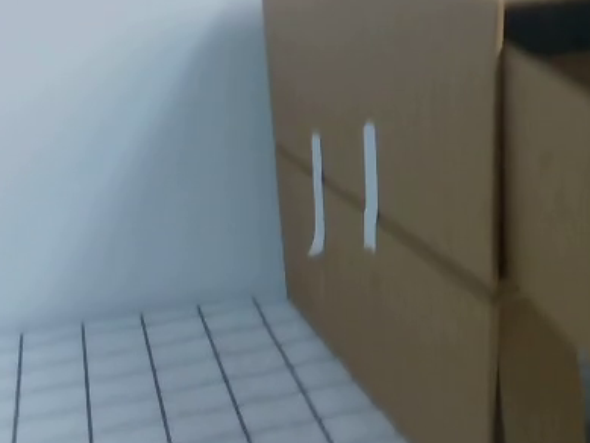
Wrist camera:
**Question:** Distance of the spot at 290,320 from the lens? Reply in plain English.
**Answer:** 72.2 centimetres.

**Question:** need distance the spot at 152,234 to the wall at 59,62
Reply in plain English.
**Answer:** Close to 14.8 centimetres.

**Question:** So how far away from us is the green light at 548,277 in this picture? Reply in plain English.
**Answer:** I don't see the green light anywhere in the frame.

